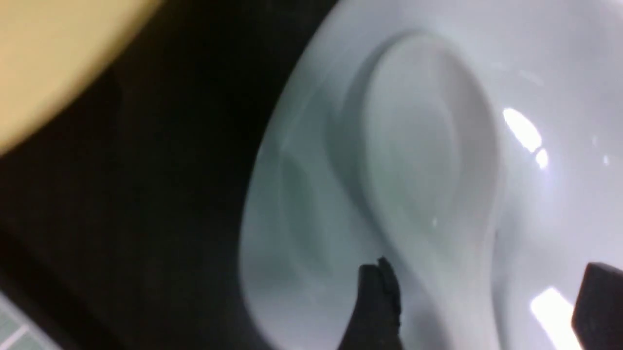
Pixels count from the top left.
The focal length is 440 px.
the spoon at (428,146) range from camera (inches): 5.7
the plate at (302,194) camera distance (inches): 5.8
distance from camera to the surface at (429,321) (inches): 6.2
